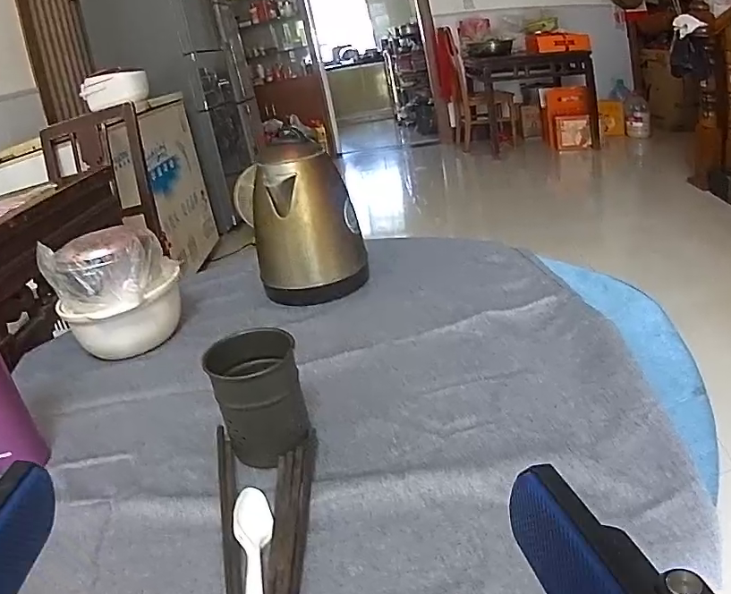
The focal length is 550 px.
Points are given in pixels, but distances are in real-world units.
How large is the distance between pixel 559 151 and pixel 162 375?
160.31 inches

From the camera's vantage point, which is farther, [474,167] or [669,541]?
[474,167]

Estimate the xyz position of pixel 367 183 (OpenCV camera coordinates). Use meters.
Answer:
(0.023, -0.795, 3.842)

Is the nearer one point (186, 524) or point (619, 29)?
point (186, 524)

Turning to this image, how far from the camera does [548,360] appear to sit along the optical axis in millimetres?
557

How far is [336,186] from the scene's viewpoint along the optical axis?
745 millimetres

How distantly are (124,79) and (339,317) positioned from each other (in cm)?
215.4

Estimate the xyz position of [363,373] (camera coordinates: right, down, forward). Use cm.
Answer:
(-0.1, 8.2, 58.9)

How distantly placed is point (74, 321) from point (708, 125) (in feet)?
11.11

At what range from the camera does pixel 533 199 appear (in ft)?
10.09

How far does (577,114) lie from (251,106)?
8.537 feet

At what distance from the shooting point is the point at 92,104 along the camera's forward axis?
2301 mm

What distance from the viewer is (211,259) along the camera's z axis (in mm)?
2871

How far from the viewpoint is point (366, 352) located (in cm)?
62.7

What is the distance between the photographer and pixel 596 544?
84 mm

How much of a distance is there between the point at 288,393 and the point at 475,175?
3439 mm

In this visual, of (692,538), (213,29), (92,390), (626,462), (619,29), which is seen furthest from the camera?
(619,29)

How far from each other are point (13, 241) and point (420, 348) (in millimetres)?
665

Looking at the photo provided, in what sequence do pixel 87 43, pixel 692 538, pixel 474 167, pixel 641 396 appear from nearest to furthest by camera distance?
pixel 692 538, pixel 641 396, pixel 87 43, pixel 474 167

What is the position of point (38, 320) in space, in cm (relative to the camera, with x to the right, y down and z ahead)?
(-55.2, 4.0, 81.7)

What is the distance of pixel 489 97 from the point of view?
13.554 ft

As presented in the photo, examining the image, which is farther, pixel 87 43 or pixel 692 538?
pixel 87 43

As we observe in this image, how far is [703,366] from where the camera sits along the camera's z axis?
1448 millimetres
